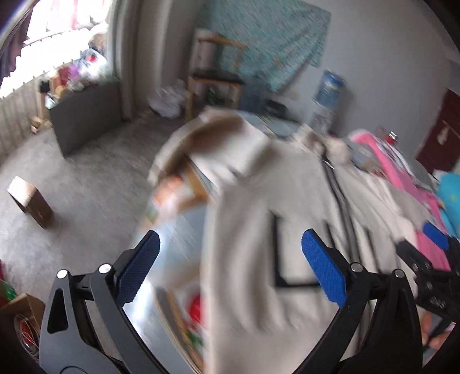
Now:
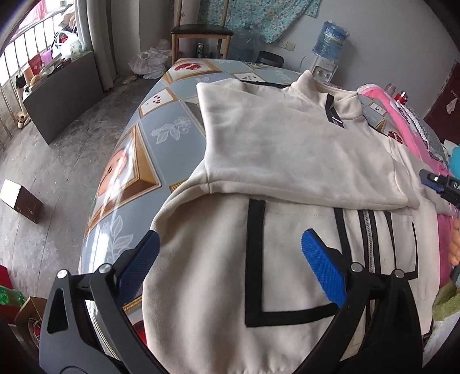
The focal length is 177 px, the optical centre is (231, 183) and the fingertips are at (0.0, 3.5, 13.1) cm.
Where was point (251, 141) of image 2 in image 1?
[264, 175]
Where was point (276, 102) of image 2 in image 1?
[282, 150]
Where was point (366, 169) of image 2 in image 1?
[352, 199]
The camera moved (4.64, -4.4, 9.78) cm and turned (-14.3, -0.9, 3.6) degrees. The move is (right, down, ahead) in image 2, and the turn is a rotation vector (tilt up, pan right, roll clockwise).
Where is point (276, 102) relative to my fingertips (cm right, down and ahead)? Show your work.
Same point in image 1: (282, 150)
Lens distortion: too large to triangulate
Estimated depth ≈ 27.1 cm
Right of the camera ≈ 7.7 cm
Down from the camera ≈ -13.6 cm
Offset = (right, down, depth) - fingertips = (7.7, -13.6, 27.1) - (0.0, 3.5, 13.1) = (7.7, -17.1, 14.0) cm
Between the fingers? no
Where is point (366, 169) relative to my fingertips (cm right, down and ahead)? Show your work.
Same point in image 1: (352, 199)
Lens distortion: too large to triangulate
Estimated depth ≈ 23.0 cm
Right of the camera ≈ 22.6 cm
Down from the camera ≈ -2.3 cm
Offset = (right, down, depth) - fingertips = (22.6, -2.3, 23.0) - (0.0, 3.5, 13.1) = (22.6, -5.8, 9.9) cm
Between the fingers? no
